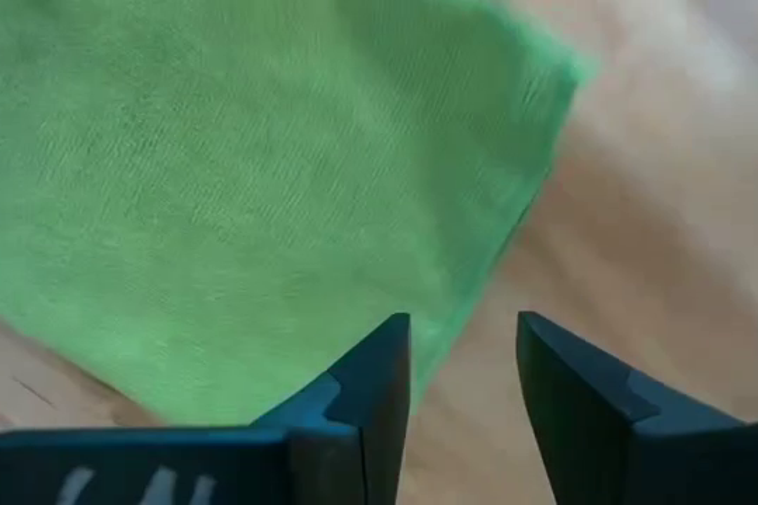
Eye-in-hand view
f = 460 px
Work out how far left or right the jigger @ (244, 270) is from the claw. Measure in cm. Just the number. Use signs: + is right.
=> Not in the image.
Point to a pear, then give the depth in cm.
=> No pear visible.
